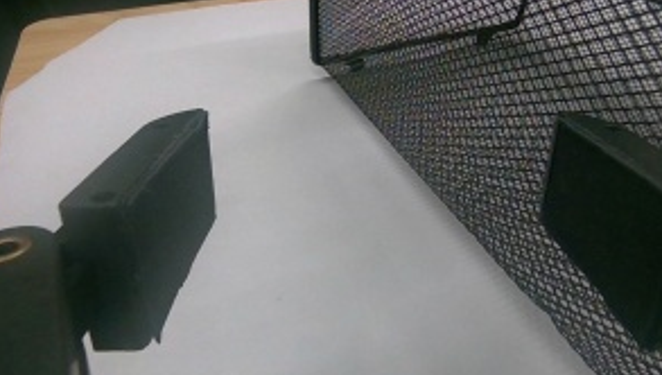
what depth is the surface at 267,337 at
7.0 in
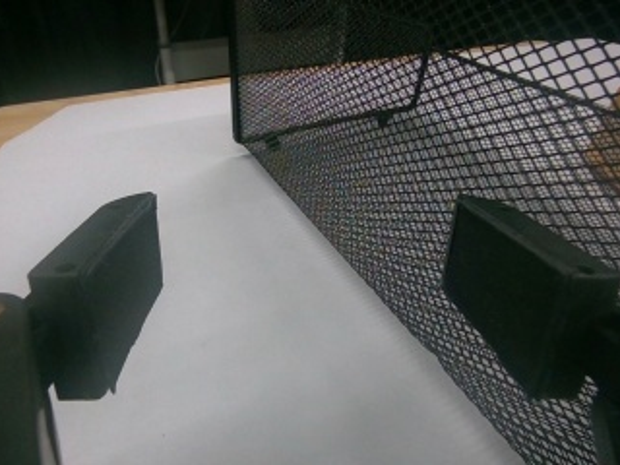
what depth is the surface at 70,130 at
13.6 in
